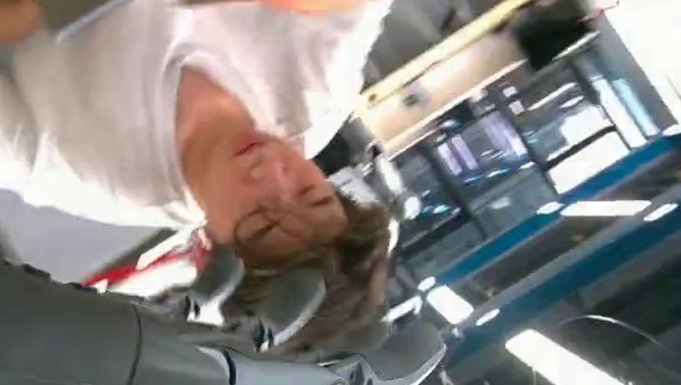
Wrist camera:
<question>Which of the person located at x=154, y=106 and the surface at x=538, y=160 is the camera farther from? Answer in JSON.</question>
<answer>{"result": "surface at x=538, y=160"}</answer>
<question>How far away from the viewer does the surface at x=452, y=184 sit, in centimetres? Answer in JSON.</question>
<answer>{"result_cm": 554.3}</answer>
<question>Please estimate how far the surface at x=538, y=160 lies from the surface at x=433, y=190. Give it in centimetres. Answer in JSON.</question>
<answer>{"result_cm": 109.3}</answer>
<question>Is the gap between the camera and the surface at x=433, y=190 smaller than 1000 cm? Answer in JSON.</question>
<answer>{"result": true}</answer>
